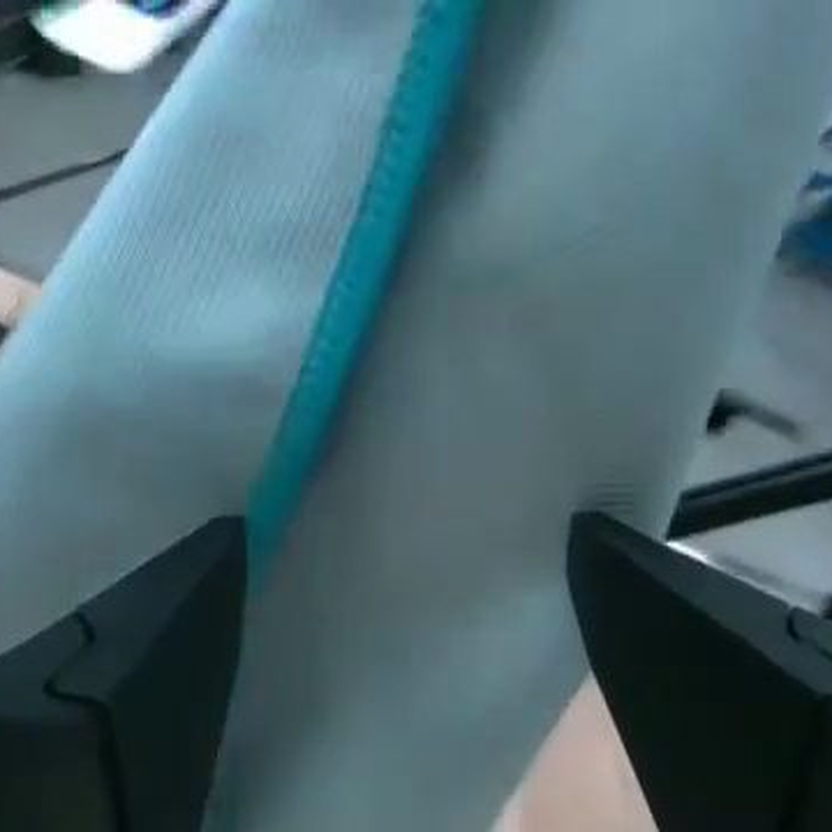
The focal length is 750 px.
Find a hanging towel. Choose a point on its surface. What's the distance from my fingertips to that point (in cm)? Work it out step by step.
Where the fingertips would meet: at (412, 553), depth ~ 11.0 cm
Hanging towel: at (523, 347), depth ~ 10.6 cm
Forward = object depth - fingertip depth = 10.6 - 11.0 = -0.4 cm
Right of the fingertips ~ 1.5 cm
Down from the fingertips ~ -3.0 cm
Total distance = sqrt(forward**2 + right**2 + down**2) = sqrt((-0.4)**2 + 1.5**2 + (-3.0)**2) = 3.4 cm
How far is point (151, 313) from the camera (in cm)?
10.8
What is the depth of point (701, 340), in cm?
10.8
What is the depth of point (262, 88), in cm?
10.9
